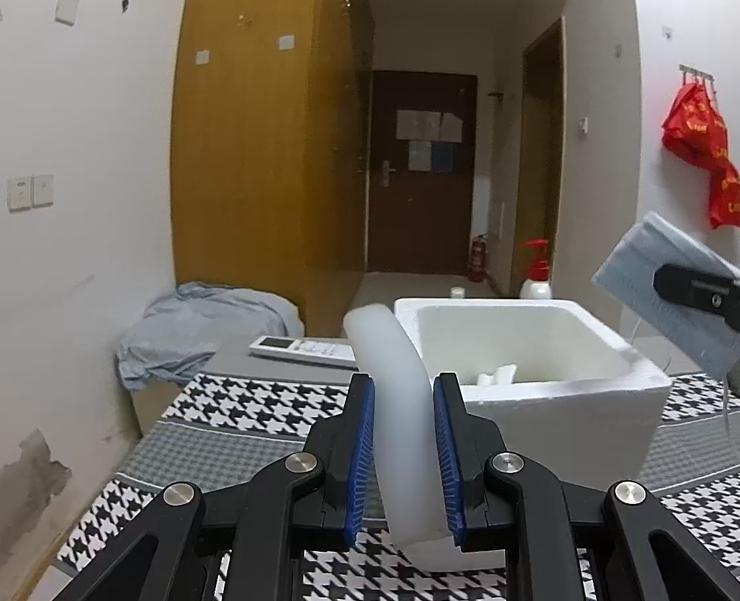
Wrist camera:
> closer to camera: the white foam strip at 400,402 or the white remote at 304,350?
The white foam strip.
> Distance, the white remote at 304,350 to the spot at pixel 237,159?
112.6 cm.
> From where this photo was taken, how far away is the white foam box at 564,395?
19.8 cm.
